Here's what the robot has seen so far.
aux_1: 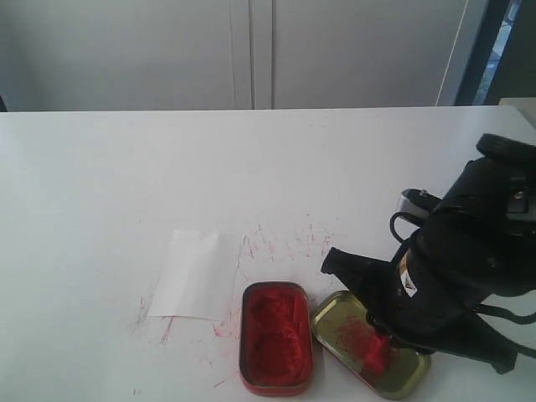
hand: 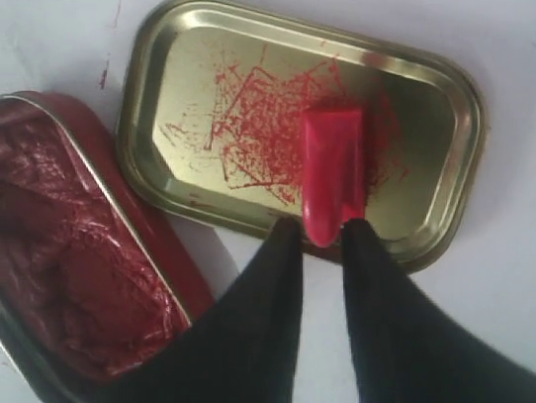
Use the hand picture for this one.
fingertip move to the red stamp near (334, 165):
0.2 inches right / 0.4 inches up / 1.8 inches forward
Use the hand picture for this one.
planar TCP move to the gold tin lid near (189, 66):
2.0 inches left / 1.4 inches up
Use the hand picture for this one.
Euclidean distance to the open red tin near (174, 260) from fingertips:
4.0 inches
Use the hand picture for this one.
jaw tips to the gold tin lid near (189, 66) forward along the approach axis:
3.6 inches
